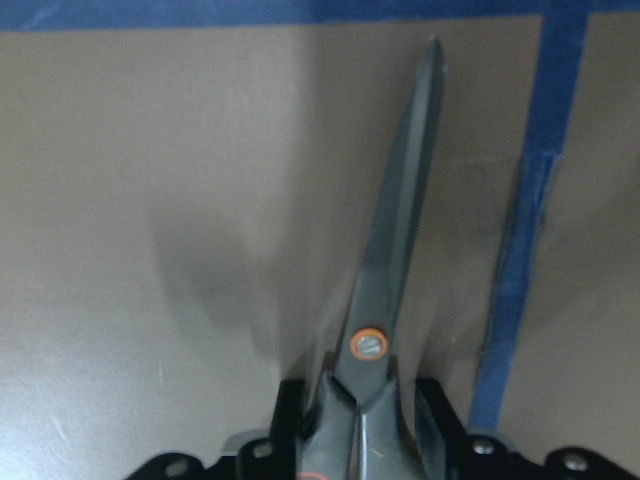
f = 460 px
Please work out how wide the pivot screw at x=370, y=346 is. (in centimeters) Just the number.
1.0
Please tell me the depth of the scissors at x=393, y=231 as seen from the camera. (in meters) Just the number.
0.123
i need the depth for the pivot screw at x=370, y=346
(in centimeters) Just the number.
13.5
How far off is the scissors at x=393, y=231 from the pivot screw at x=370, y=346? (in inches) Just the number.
1.4
